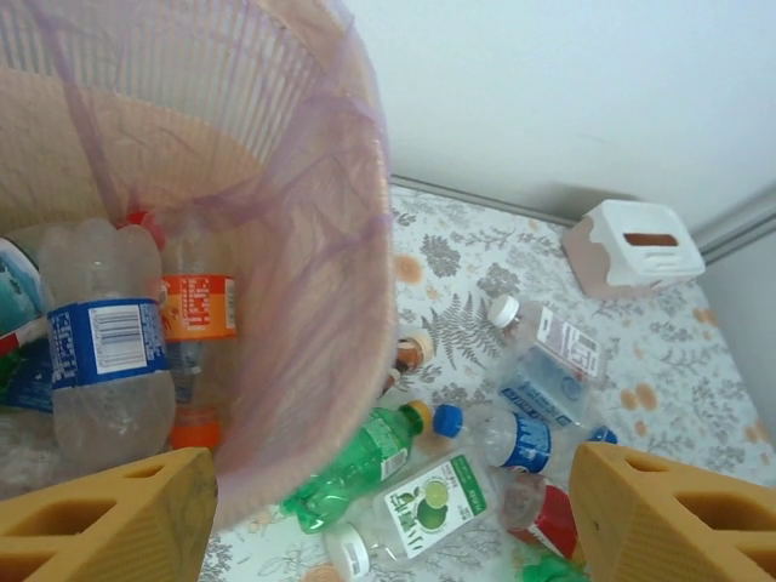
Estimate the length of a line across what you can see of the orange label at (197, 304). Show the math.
Physical size ≈ 4.0 cm
Endpoints: (197, 276), (199, 339)
Size in pixels = √((199 - 197)² + (339 - 276)²) = 63 px
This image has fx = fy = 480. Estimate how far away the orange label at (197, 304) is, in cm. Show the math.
Distance from the camera = focal length · physical size / size in pixels = 480 · 4.0 / 63 = 30.5 cm
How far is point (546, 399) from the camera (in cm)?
50.7
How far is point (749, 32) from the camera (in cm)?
53.4
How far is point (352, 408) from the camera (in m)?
0.136
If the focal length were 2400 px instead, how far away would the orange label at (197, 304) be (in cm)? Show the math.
Distance from the camera = focal length · physical size / size in pixels = 2400 · 4.0 / 63 = 152.4 cm
